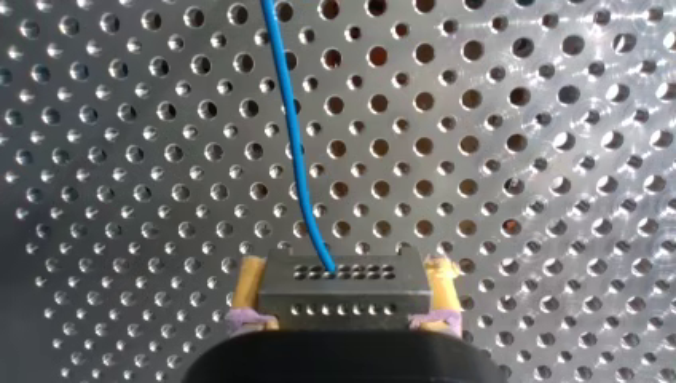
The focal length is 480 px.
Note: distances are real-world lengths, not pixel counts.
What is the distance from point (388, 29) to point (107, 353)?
0.23 metres

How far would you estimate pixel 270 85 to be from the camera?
0.732ft

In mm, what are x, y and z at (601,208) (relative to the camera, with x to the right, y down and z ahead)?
(119, 2, 219)

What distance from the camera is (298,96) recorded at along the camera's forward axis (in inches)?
8.61

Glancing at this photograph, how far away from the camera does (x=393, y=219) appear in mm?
232

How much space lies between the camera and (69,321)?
10.83 inches

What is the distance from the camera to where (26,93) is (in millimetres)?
236

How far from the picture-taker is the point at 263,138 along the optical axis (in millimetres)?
227

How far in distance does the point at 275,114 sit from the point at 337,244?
0.07 metres

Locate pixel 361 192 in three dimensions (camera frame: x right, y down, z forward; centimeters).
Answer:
(1.0, -0.6, 23.0)

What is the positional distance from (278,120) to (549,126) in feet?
0.40

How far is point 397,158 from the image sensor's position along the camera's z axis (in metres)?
0.22

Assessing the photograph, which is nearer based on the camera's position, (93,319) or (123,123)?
(123,123)

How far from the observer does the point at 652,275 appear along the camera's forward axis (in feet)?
0.74

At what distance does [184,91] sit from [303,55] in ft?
0.20

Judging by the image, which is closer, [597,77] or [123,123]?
[597,77]

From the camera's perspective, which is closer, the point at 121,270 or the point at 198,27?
the point at 198,27
